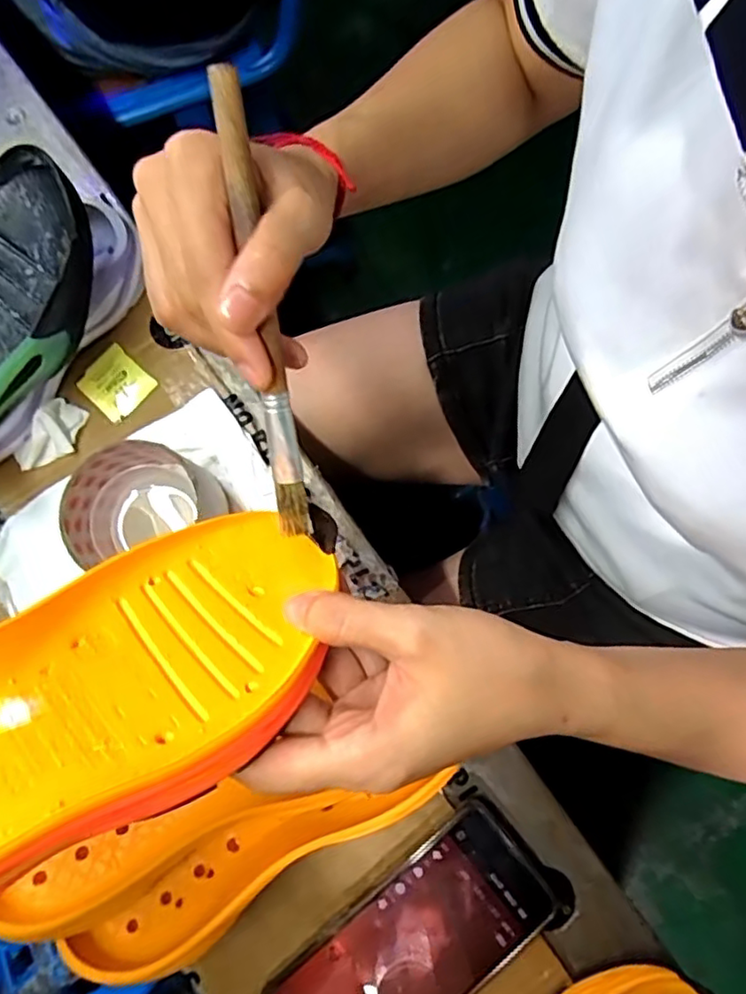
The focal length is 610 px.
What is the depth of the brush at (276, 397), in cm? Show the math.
Opposite edges: (222, 65), (297, 535)
True span across the view ≈ 19.0 cm
Span in pixels = √((297 - 222)² + (535 - 65)²) = 476 px
Distance = focal length × true span / span in pixels = 610 × 19.0 / 476 = 24.3 cm
